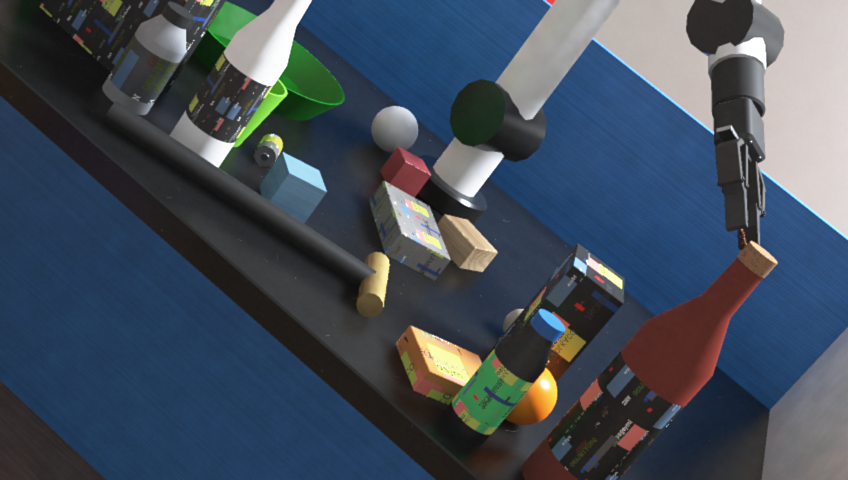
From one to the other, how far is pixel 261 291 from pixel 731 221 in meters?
0.572

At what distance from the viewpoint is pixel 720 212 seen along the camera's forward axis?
1802 millimetres

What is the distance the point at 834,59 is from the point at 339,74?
3744 mm

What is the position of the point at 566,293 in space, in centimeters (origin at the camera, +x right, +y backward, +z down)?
(14.4, -118.2, 5.4)

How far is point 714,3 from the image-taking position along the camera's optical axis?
4.894 feet

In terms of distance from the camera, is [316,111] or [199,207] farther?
[316,111]

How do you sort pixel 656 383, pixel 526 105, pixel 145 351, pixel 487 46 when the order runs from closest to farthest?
pixel 656 383 < pixel 526 105 < pixel 487 46 < pixel 145 351

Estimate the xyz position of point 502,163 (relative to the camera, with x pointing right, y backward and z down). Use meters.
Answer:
(0.127, -1.899, -0.124)

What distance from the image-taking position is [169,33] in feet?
3.930

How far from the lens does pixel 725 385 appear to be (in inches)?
70.08

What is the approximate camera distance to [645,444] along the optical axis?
106.1 centimetres

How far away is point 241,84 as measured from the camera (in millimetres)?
1171

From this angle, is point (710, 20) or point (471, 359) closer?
point (471, 359)

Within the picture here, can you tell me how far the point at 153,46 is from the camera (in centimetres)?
119.4

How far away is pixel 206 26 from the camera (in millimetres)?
1297

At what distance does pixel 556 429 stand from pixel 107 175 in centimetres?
48.8

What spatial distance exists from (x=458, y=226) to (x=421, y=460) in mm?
475

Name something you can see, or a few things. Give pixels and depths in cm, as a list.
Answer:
- block (465,244): 146.0 cm
- box (408,231): 135.0 cm
